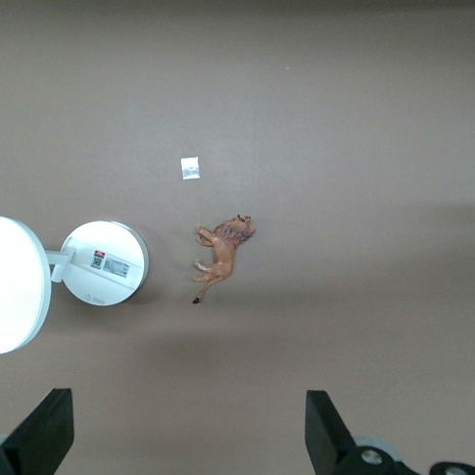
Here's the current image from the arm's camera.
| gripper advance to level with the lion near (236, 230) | 39.3 centimetres |
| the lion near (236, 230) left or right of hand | right |
